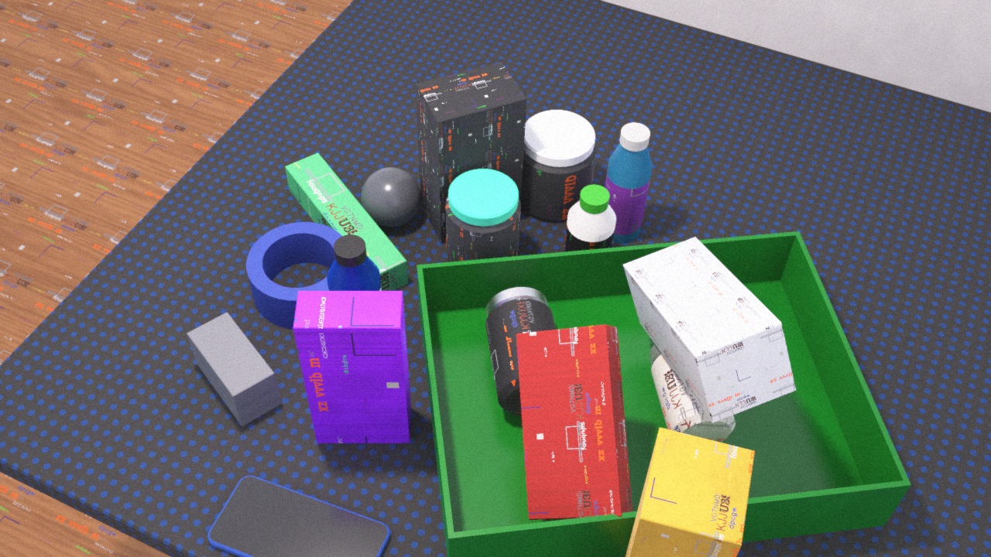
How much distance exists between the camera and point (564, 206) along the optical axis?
1.169 m

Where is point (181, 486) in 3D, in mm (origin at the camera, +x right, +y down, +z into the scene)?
(-290, 193, 962)

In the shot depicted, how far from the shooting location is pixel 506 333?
3.288 feet

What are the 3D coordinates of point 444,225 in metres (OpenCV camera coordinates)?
(-0.057, -0.058, 1.143)

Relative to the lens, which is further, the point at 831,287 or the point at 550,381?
the point at 831,287

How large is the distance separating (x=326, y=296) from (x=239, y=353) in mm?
166

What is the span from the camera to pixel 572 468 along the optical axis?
34.99 inches

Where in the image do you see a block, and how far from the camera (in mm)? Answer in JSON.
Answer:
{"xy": [234, 368], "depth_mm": 985}

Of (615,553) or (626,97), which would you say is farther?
(626,97)

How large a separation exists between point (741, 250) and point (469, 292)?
28.8cm

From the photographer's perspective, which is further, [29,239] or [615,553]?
[29,239]

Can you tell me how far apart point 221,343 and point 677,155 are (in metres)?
0.593

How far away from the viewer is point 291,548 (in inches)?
36.04

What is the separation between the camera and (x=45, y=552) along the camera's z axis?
1.633 metres

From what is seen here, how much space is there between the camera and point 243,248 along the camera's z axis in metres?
1.154

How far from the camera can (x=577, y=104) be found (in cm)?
132.5

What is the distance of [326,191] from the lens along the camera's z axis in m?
1.160

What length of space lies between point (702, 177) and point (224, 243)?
1.843 feet
